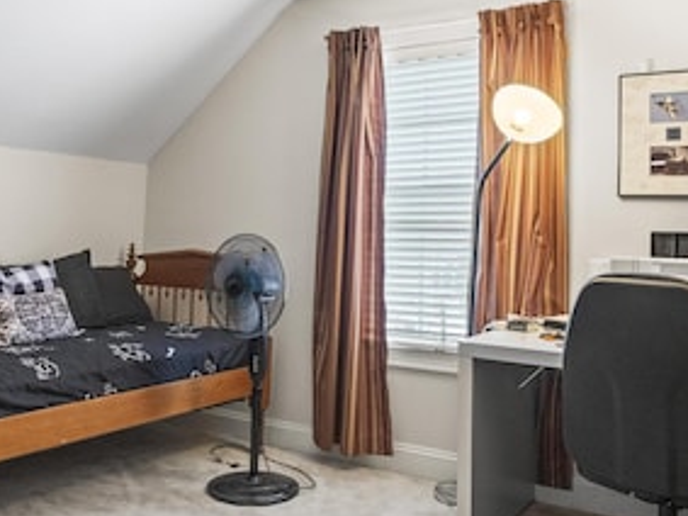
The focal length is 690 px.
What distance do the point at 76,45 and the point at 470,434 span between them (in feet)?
8.46

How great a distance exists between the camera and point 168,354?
3.16 meters

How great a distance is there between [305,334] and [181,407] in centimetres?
82

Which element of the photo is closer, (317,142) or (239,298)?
(239,298)

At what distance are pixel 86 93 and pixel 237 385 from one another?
1747mm

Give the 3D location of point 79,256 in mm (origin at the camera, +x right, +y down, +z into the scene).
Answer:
(-1508, -3, 3842)

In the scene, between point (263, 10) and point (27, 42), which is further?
point (263, 10)

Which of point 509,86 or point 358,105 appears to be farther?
point 358,105

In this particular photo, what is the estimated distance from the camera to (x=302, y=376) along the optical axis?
3.71 meters

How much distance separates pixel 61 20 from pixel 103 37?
9.9 inches

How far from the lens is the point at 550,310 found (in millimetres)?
2997

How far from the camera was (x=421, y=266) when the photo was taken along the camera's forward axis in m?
3.47

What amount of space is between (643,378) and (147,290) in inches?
123

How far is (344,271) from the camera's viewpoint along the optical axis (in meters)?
3.44

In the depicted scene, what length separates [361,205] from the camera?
3.42 metres

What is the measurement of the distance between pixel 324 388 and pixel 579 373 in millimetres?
1698

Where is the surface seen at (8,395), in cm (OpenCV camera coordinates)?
(-122, 50, 244)

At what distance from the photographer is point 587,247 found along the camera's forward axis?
3006 millimetres

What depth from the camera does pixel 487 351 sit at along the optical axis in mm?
2384

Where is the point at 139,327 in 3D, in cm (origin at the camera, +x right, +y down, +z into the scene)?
(-114, 39, 377)

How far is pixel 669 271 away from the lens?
2.32 meters
